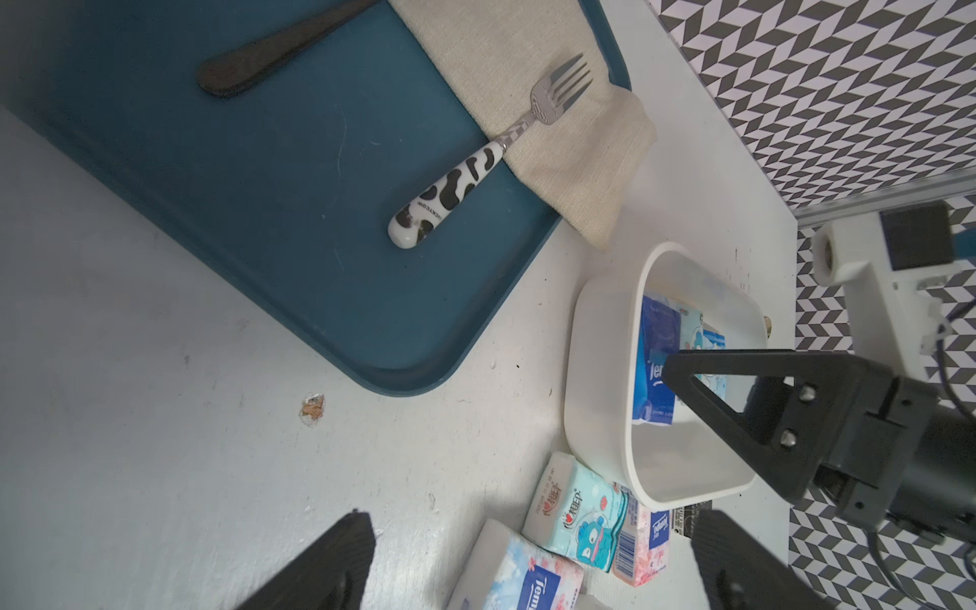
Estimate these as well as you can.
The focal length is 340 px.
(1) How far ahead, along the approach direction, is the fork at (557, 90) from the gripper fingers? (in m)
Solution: 0.213
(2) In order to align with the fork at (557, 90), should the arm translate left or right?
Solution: right
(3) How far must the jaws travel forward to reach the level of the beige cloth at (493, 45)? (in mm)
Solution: 190
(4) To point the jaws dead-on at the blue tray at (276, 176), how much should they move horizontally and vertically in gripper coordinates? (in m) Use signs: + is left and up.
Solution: [0.100, 0.074]
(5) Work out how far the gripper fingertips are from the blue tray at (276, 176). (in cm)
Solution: 15.6
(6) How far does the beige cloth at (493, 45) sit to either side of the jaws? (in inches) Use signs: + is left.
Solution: 0.4
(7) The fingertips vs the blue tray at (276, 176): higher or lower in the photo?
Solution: lower
